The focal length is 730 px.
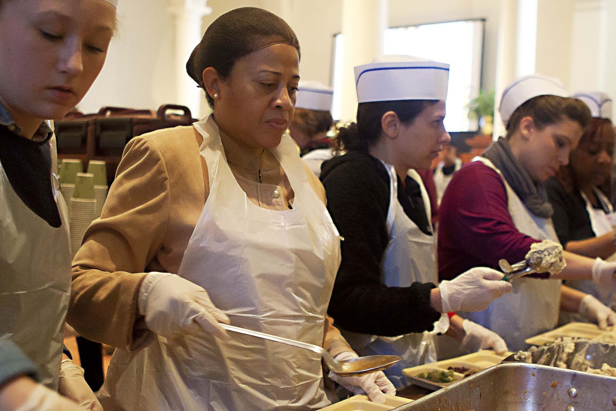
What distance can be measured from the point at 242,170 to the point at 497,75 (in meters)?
9.59

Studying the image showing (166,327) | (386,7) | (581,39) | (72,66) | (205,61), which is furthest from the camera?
(581,39)

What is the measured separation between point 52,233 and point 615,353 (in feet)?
5.46

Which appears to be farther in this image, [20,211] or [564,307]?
[564,307]

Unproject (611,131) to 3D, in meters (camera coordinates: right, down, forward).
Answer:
(1.69, -0.41, 4.07)

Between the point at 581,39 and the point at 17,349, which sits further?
the point at 581,39

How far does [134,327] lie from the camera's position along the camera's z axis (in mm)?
1643

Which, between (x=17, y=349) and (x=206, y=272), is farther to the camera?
(x=206, y=272)

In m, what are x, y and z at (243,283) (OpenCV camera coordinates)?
(-0.15, 0.18, 1.71)

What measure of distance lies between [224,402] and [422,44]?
1296cm

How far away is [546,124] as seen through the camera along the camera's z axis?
293 cm

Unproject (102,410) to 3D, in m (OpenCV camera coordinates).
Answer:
(-0.44, 0.44, 1.58)

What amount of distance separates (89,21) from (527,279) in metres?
2.00

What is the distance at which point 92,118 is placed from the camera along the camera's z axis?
448cm

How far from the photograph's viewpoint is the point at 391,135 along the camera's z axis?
8.35ft

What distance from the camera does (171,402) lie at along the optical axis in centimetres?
169

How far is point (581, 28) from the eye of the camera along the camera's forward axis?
1262 cm

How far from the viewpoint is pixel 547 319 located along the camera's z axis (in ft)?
9.48

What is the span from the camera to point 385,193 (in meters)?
2.43

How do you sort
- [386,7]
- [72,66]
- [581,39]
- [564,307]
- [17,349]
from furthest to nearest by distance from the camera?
1. [581,39]
2. [386,7]
3. [564,307]
4. [72,66]
5. [17,349]

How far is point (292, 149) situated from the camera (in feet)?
6.63

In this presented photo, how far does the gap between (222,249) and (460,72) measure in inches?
486

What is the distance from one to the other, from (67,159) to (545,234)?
2.18 metres
